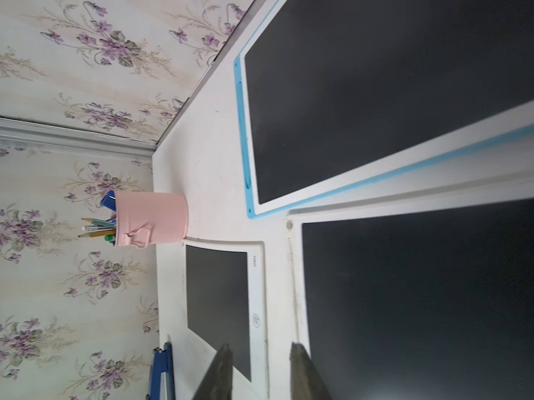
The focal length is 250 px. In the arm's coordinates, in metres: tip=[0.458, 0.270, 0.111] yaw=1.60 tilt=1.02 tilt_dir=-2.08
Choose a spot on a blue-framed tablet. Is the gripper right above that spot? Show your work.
Blue-framed tablet: pixel (375, 88)
Going straight down, the gripper lands at: (390, 303)
Error right in the picture ≈ -0.010 m
Error up in the picture ≈ 0.130 m
Picture right, in the arm's axes = (cos(yaw), sin(yaw)) = (cos(1.60), sin(1.60)) = (-0.029, 1.000)
Picture up, in the arm's axes = (-sin(yaw), cos(yaw)) = (-1.000, -0.029)
Move = error right × picture right + error up × picture up = -0.010 × (-0.029, 1.000) + 0.130 × (-1.000, -0.029) = (-0.130, -0.014) m
New position = tip + move = (0.458, 0.270) + (-0.130, -0.014) = (0.328, 0.256) m
Distance to move = √((-0.130)² + (-0.014)²) = 0.131 m
Lined up (within 0.02 m)? 0.131 ≥ 0.02, so no
